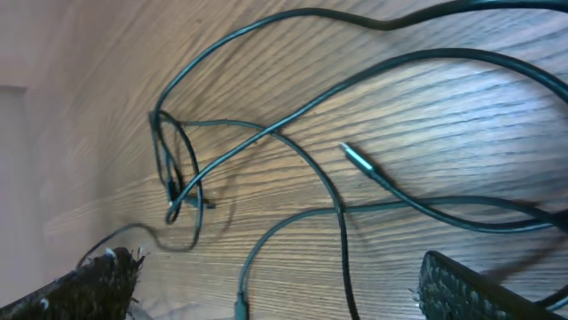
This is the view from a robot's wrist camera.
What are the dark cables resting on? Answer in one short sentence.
The dark cables are lying on a surface with a wood grain.
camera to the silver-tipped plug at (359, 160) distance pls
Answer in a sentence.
It's roughly 18.9 centimetres from the lens.
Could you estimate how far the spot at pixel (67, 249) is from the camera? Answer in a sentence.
That's 65.6 centimetres.
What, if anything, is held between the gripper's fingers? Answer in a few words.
Nothing, the gripper looks empty.
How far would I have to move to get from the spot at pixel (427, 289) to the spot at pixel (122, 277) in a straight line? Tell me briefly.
Roughly 9.5 centimetres.
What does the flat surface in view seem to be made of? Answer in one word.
Wood
